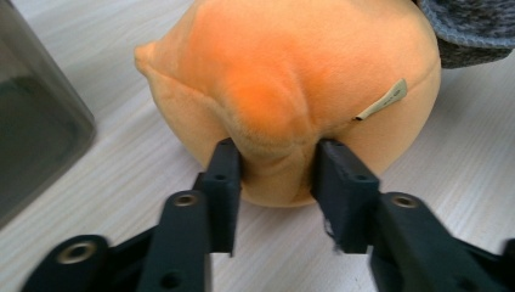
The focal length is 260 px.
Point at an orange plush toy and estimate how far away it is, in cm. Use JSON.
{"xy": [277, 74], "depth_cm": 8.5}
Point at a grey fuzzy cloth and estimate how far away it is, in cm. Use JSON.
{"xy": [473, 23], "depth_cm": 12.9}
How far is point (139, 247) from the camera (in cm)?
6.3
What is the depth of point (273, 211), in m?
0.157
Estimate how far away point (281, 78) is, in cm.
8.5
